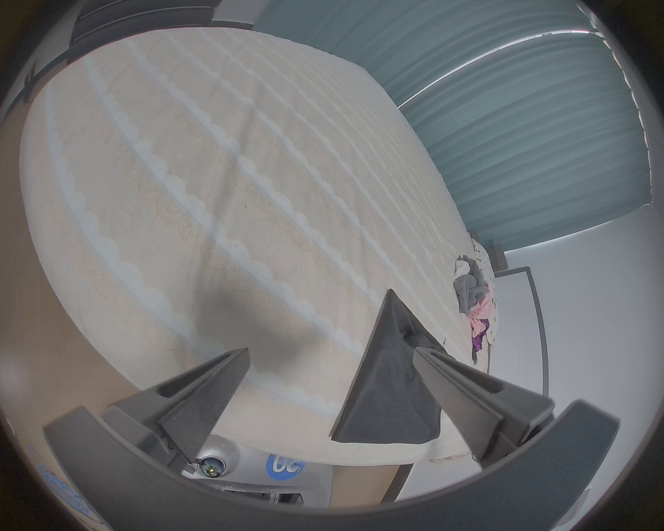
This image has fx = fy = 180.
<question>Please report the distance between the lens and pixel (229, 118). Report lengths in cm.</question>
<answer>15.6</answer>
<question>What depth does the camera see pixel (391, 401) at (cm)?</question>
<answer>20.9</answer>
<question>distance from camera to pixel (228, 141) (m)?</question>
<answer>0.153</answer>
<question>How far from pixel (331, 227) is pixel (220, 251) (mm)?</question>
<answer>135</answer>
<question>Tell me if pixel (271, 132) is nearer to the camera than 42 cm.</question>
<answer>yes</answer>
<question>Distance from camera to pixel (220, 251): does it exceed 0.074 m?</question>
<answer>yes</answer>
